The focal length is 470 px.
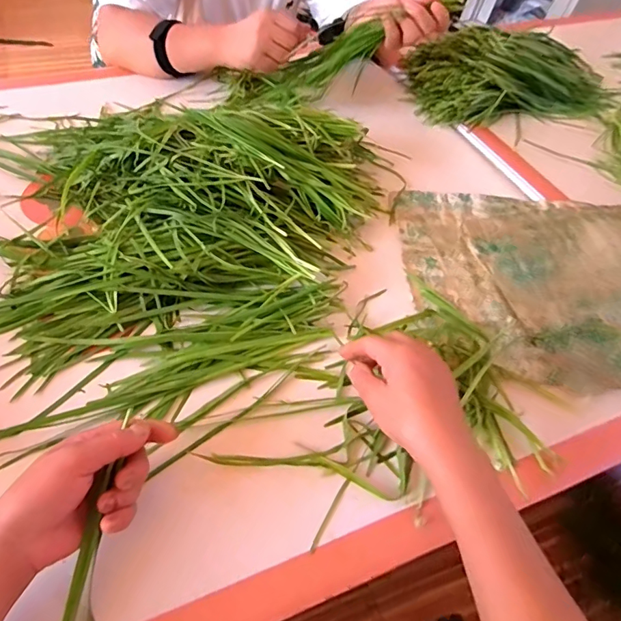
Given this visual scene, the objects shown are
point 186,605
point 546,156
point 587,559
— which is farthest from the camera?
point 587,559

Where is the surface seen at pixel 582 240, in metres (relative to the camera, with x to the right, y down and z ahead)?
(0.318, -0.085, 0.613)

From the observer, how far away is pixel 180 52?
68.3 centimetres

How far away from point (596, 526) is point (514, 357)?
35.62 inches

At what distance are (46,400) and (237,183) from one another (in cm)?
29.9

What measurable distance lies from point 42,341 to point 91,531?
0.193 m

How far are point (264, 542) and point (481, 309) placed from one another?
1.090 feet

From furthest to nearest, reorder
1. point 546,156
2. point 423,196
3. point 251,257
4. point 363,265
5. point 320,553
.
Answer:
1. point 546,156
2. point 423,196
3. point 363,265
4. point 251,257
5. point 320,553

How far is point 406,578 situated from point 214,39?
1038 mm

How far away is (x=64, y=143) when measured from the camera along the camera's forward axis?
0.575m

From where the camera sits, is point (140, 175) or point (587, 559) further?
point (587, 559)

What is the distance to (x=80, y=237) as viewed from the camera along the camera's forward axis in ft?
1.583

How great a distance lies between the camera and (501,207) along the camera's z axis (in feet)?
2.103

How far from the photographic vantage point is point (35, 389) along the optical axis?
394mm

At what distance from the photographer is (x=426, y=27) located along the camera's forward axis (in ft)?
2.113

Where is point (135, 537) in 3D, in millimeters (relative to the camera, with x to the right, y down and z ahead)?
(-137, 177, 351)

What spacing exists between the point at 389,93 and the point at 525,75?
20.5 cm

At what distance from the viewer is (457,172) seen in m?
0.679

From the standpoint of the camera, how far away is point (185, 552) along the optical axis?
0.354m

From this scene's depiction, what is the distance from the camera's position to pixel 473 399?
1.490 ft

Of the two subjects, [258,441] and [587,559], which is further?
[587,559]

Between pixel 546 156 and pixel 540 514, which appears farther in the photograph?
pixel 540 514

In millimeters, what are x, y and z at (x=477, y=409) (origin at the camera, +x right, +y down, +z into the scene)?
(147, 89, 454)
